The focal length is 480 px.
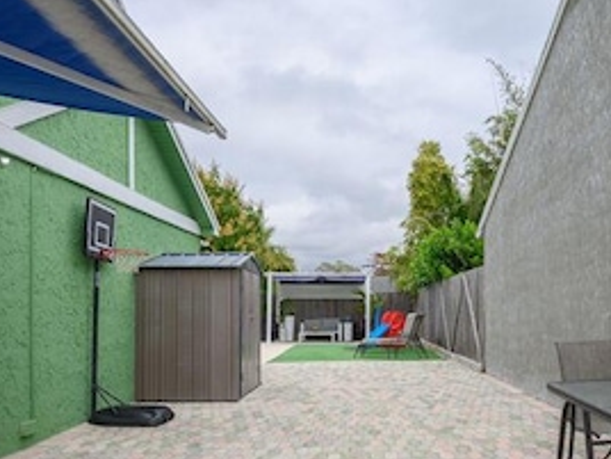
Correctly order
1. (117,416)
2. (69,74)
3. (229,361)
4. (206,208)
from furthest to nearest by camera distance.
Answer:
1. (206,208)
2. (229,361)
3. (117,416)
4. (69,74)

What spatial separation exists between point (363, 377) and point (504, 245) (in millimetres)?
3522

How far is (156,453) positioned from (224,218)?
1757 cm

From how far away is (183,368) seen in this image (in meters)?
6.98

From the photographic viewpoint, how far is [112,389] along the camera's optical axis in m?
6.47

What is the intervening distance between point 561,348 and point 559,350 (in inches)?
2.6

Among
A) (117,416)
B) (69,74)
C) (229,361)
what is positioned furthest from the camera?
(229,361)

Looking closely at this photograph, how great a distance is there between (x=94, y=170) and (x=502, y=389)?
6556 millimetres

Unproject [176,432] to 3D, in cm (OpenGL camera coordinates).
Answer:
(-135, -229, -514)

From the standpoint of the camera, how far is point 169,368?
701 cm

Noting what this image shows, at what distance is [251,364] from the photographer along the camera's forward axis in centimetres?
764

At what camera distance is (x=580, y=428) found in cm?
380

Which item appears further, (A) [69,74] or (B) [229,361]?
(B) [229,361]

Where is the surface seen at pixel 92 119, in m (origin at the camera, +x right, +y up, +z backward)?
(-2.52, 1.21, -6.62)

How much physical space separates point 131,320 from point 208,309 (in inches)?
43.1

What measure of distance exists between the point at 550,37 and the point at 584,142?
190cm

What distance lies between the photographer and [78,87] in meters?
3.80

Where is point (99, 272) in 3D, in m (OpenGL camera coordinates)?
(-2.46, -0.65, -6.29)

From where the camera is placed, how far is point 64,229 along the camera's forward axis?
5813 mm

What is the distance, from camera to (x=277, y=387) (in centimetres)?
797

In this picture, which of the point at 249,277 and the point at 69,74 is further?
the point at 249,277

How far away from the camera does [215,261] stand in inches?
282
